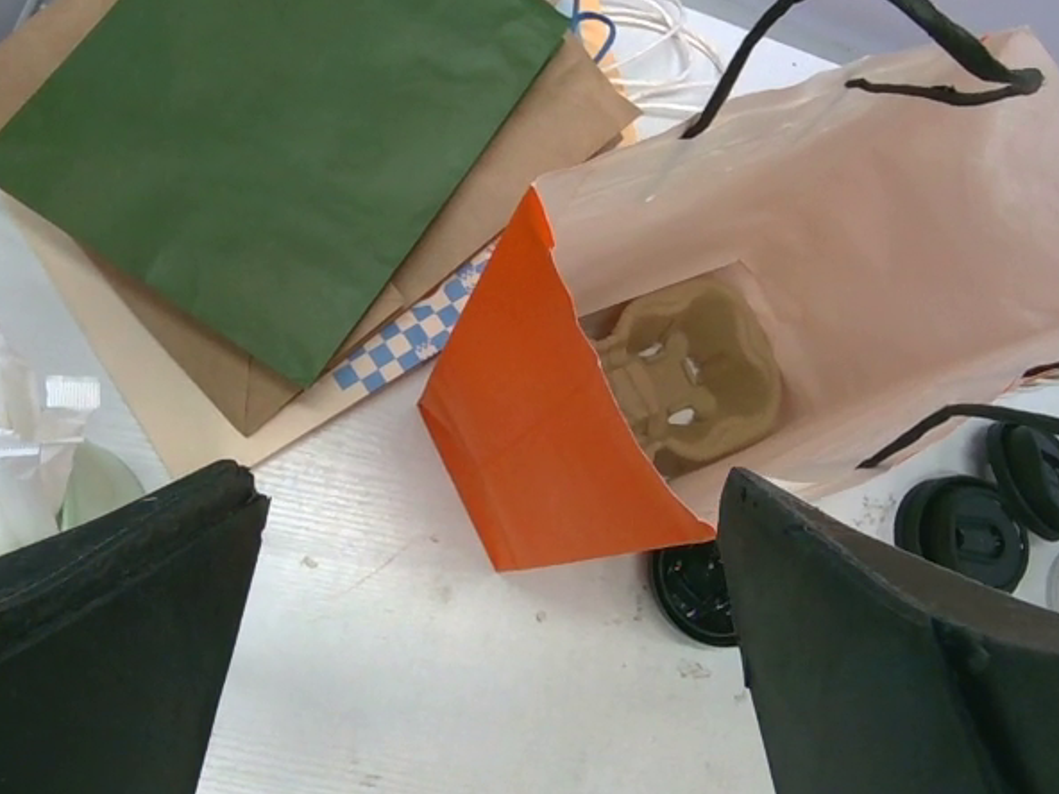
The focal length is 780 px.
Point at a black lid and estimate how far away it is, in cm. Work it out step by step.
Location: (957, 530)
Endpoints: (904, 499), (1028, 551)
Span in pixels = √((1028 - 904)² + (551 - 499)²) = 134 px
Physical span ≈ 8.7 cm
Distance = focal length · physical span / span in pixels = 780 · 8.7 / 134 = 50.6 cm
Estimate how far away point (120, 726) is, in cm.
9.8
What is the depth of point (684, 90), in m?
0.567
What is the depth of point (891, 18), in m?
0.594
